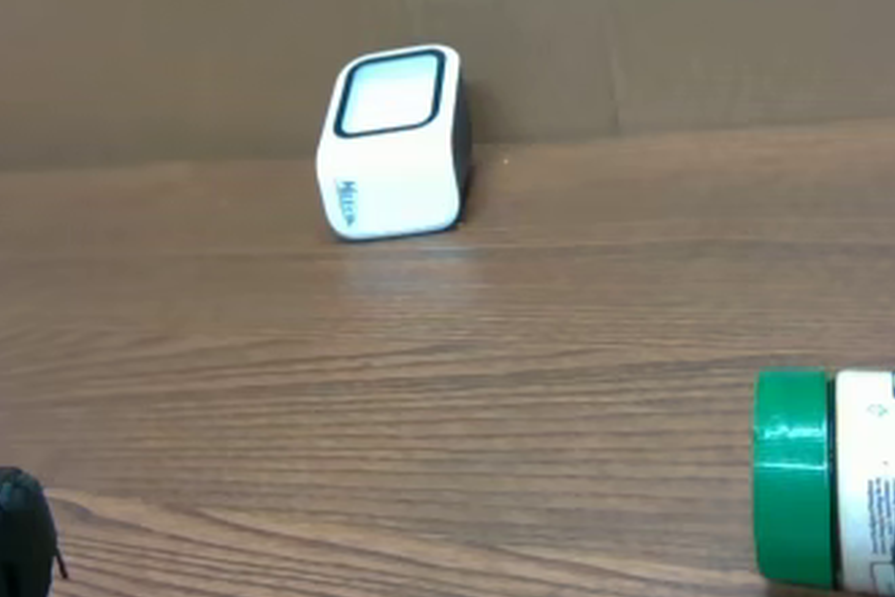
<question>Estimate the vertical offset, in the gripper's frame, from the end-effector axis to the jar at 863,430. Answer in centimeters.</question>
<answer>9.8 centimetres down</answer>
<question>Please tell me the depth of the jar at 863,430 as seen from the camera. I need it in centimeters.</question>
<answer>25.7 centimetres</answer>
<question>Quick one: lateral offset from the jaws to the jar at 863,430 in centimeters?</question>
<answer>11.1 centimetres to the right</answer>
